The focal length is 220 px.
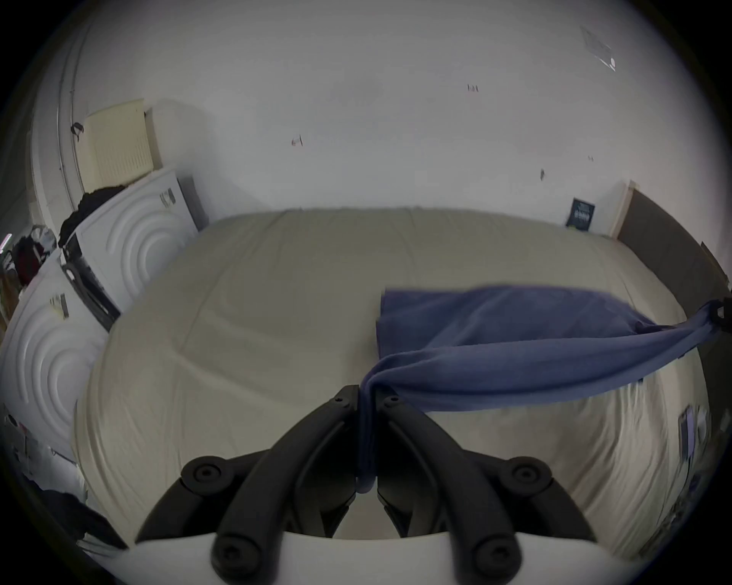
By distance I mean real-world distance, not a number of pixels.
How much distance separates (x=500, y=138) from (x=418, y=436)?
0.918 meters

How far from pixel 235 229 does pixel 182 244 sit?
381 mm

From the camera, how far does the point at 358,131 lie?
63.7 cm

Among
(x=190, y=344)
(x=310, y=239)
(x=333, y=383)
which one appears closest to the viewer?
(x=333, y=383)

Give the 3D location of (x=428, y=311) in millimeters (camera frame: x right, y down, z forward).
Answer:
(97, 28, 326)

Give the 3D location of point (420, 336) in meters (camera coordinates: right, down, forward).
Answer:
(0.077, 0.061, 0.297)

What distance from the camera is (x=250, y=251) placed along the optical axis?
21.57 inches

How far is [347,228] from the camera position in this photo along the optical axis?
59.7 cm

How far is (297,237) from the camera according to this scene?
0.583m

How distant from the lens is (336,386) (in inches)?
10.43

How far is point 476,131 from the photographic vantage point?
563 millimetres

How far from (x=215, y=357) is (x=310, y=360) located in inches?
6.98

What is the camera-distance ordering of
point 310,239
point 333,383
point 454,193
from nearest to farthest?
point 333,383 → point 310,239 → point 454,193

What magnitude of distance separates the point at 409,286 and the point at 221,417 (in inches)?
14.99

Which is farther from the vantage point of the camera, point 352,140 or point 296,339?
point 352,140

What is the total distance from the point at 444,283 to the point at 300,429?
38.0 cm

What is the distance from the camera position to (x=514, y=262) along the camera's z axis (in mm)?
433

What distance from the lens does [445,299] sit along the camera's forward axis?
341 millimetres

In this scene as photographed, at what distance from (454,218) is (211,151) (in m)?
1.080

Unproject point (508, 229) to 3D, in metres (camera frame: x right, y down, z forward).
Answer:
(0.442, -0.198, 0.565)

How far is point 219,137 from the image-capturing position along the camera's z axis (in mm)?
647
